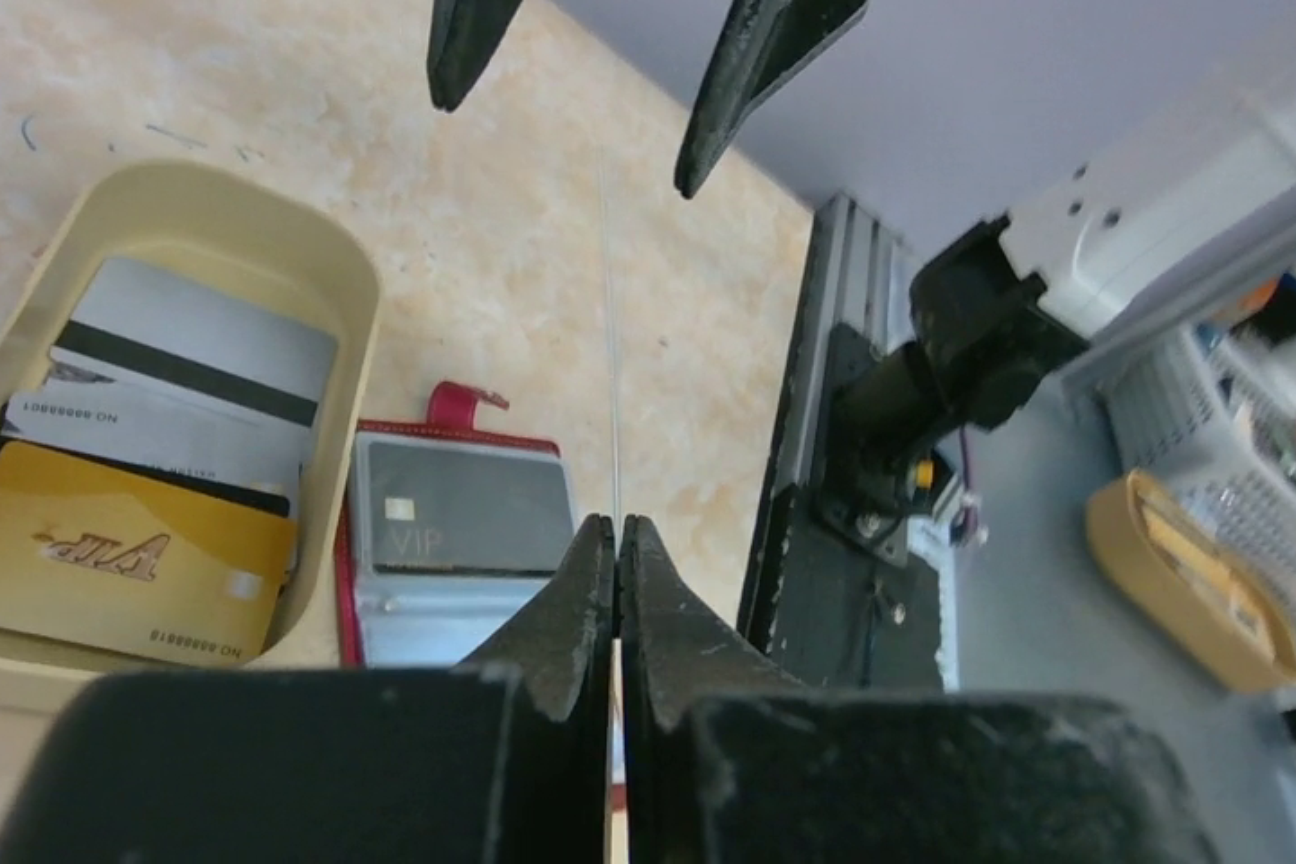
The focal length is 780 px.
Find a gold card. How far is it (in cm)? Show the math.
Location: (105, 558)
Edge pixels: (82, 643), (129, 473)
Size in the image = √((129 - 82)² + (643 - 473)²) = 176 px
Real size ≈ 5.3 cm
Distance = focal length · real size / size in the image = 780 · 5.3 / 176 = 23.5 cm
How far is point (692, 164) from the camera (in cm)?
15.0
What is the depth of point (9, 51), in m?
0.31
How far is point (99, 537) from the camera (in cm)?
22.6
